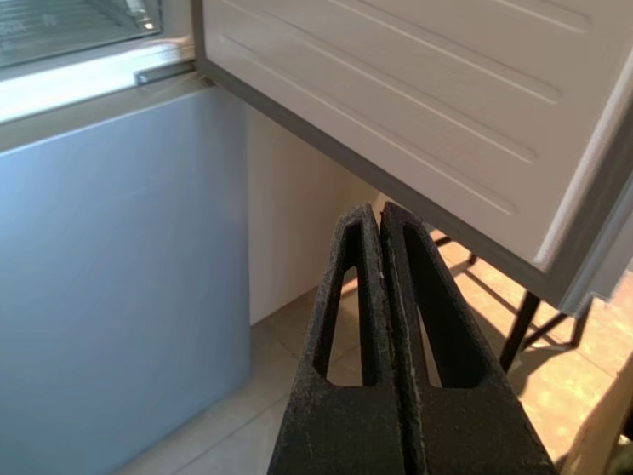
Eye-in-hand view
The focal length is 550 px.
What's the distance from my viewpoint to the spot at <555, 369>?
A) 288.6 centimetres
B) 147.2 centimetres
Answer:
B)
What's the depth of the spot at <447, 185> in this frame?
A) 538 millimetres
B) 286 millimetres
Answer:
A)
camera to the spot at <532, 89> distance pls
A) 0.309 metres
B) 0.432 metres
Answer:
B)
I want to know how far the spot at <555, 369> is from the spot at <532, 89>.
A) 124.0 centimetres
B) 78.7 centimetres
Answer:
A)
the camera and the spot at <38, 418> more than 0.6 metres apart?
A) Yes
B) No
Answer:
A)
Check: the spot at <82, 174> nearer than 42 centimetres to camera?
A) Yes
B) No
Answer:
B)
